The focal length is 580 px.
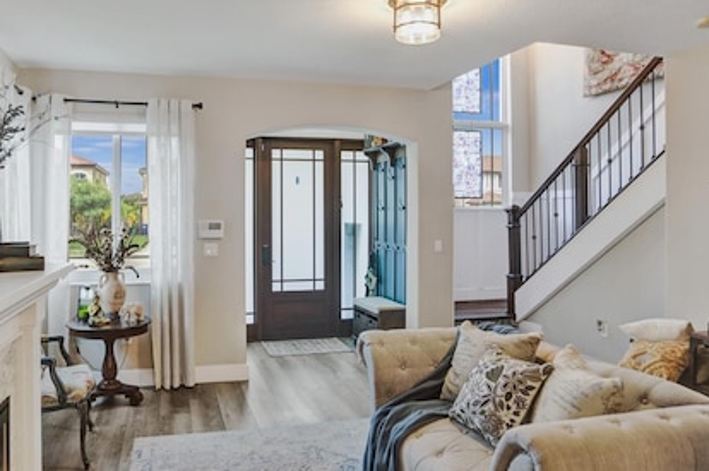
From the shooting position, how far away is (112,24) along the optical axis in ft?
11.1

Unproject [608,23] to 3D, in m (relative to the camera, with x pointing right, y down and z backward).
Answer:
(1.51, -1.27, -3.54)

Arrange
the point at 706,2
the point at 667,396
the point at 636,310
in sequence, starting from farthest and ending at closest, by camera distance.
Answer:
the point at 636,310 → the point at 706,2 → the point at 667,396

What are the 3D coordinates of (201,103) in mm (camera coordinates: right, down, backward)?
(-1283, -1099, -4703)

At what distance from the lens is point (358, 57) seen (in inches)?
166

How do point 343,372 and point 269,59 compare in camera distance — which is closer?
point 269,59

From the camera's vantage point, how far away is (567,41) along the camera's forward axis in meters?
3.88

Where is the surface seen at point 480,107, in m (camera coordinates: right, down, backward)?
(1.70, -1.76, -8.01)

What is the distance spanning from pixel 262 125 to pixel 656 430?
3.81m

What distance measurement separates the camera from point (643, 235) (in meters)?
5.03

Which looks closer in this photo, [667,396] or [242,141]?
[667,396]

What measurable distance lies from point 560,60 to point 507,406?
610 cm

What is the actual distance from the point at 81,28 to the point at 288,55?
1396mm

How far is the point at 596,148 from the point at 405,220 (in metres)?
2.48

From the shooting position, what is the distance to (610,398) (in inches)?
88.1

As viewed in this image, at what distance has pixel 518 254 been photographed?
21.0 feet

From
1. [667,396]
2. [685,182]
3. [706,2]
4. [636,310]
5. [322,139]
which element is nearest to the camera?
[667,396]

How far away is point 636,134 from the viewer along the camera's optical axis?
6036 millimetres

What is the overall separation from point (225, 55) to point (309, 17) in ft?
3.37

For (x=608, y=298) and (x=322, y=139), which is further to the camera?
(x=322, y=139)

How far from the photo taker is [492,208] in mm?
7869

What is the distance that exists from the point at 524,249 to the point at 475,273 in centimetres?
102

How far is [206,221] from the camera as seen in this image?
480cm
